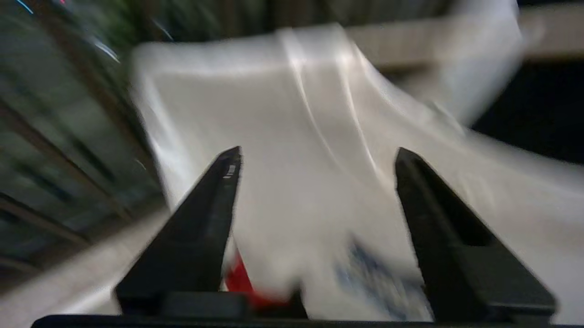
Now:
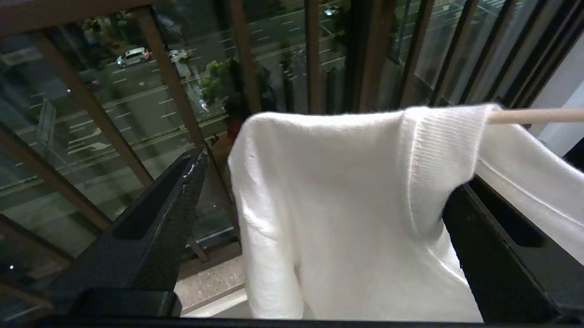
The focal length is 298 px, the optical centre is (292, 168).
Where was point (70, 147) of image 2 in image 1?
out of view
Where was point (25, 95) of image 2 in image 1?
out of view
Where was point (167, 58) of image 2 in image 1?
out of view
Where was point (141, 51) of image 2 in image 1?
out of view
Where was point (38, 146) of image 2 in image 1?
out of view
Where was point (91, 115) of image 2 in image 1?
out of view
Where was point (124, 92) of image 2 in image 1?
out of view
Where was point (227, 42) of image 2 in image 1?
out of view
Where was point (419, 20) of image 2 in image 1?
out of view
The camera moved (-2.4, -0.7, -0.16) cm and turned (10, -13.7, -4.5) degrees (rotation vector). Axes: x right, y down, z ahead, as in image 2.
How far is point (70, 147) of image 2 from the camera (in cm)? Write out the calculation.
Match in image 1: out of view, so can't triangulate
Estimated depth ≈ 53.3 cm
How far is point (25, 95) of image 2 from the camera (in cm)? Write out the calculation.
Match in image 1: out of view, so can't triangulate
Estimated depth ≈ 44.5 cm
